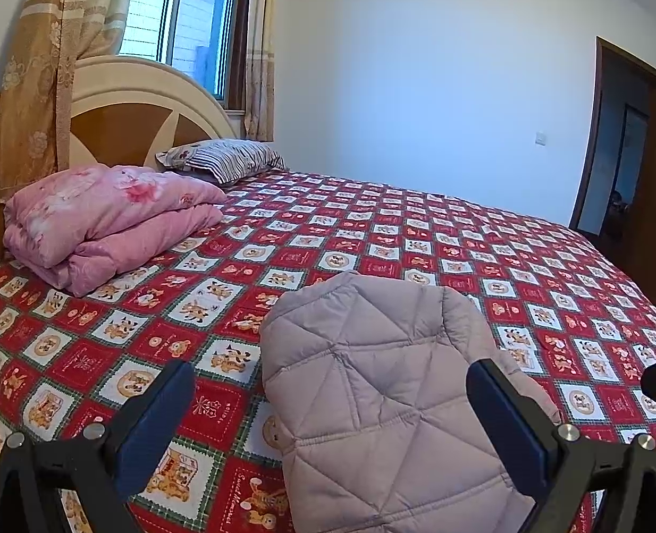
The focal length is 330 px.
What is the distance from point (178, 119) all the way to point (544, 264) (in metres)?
1.554

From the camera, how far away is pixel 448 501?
0.596 ft

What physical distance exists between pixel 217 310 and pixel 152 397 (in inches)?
18.22

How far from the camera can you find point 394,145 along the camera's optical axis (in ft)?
7.377

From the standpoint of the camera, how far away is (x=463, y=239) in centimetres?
97.0

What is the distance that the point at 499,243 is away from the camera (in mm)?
985

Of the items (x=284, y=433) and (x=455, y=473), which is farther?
(x=284, y=433)

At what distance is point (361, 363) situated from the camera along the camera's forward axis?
293mm

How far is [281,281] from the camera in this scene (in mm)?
640

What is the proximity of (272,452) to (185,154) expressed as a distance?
124.1 centimetres

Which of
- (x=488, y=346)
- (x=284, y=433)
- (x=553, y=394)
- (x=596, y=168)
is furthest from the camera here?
(x=596, y=168)

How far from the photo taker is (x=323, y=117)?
224.6 cm

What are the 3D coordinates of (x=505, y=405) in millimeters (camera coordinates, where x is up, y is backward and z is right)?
(-40, -78, 51)

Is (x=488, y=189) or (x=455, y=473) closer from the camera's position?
(x=455, y=473)

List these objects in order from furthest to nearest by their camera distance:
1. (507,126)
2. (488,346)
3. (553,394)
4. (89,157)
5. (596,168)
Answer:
(596,168) → (507,126) → (89,157) → (553,394) → (488,346)

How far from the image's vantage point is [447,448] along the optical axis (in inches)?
8.46

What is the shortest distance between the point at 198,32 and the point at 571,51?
2.631 m

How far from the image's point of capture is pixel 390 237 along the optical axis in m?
0.916

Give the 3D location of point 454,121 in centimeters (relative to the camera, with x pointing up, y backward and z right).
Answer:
(104.6, -208.4, 91.5)

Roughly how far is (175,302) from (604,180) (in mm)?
4884

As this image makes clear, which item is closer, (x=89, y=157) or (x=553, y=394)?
(x=553, y=394)

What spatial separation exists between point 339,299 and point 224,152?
44.24 inches

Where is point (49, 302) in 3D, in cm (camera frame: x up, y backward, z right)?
(-6.7, -44.9, -52.5)
